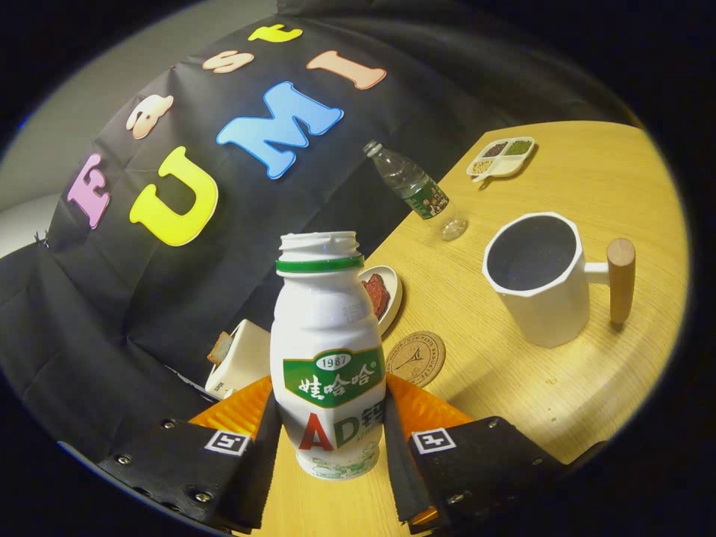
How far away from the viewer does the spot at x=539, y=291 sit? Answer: ~11.4cm
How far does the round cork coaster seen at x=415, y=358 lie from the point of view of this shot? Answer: ~28.3cm
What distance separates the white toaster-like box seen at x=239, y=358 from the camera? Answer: ~35.4cm
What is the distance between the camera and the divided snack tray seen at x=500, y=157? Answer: ~43.2cm
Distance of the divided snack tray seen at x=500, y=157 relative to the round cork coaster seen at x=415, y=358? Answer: ~52.8cm
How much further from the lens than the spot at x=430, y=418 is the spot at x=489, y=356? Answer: ~12.4cm
